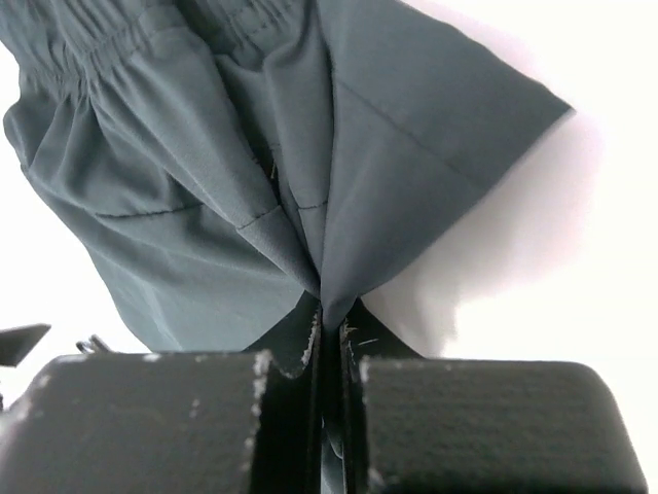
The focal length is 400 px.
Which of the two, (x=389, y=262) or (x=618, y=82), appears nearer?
(x=618, y=82)

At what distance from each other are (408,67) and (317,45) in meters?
0.04

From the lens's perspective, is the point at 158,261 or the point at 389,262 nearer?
the point at 389,262

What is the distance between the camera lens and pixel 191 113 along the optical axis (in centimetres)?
17.2

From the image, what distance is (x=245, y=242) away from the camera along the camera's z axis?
0.620 ft

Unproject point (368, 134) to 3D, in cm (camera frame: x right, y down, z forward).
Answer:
(1.3, -4.0, 13.4)

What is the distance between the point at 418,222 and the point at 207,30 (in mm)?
124

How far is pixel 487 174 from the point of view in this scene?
4.81 inches

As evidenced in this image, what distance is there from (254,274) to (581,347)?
0.14m

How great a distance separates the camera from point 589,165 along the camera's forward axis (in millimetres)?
102

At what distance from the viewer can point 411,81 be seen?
123 millimetres

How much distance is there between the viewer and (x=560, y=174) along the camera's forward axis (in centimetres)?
10.8

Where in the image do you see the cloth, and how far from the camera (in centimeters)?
(309, 154), 15.0 centimeters

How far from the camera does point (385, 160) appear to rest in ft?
0.43

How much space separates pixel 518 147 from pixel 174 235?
0.553 ft

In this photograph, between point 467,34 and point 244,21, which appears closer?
point 467,34

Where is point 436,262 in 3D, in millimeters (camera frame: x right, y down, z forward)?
(39, 4, 145)

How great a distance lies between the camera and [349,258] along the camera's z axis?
14.1cm
